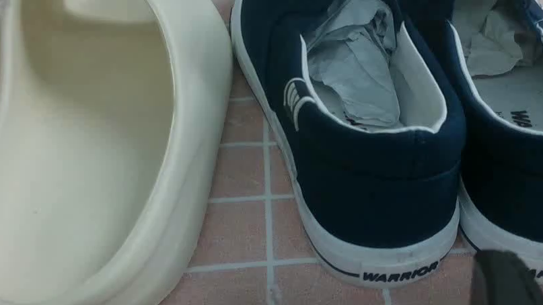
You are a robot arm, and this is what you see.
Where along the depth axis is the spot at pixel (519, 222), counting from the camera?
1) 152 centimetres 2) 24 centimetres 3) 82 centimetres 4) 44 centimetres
2
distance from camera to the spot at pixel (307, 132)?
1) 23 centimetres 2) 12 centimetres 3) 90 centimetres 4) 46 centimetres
1
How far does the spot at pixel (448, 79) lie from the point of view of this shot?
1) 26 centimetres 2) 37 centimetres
1
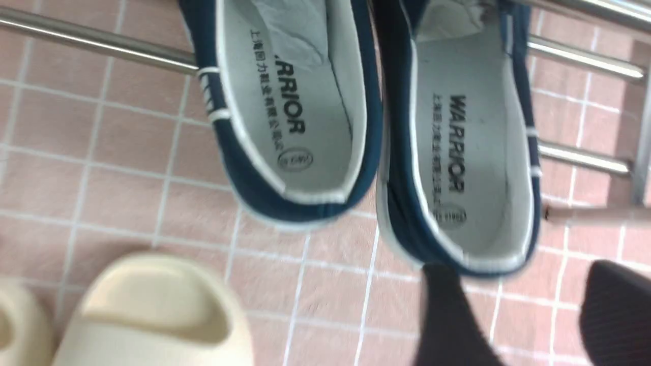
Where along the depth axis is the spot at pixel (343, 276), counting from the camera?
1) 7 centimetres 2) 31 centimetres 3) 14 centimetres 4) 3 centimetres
2
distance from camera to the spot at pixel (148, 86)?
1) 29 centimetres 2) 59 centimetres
1
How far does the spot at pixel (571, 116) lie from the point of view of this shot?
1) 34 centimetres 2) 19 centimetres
1
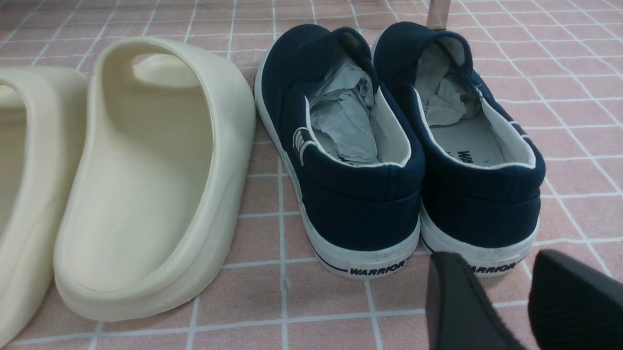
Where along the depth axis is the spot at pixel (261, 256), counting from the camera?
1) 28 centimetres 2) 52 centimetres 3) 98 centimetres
1
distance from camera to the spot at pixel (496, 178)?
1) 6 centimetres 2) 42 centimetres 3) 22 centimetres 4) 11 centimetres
3
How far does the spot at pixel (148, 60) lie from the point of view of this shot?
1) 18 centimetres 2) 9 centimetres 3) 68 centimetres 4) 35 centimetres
4
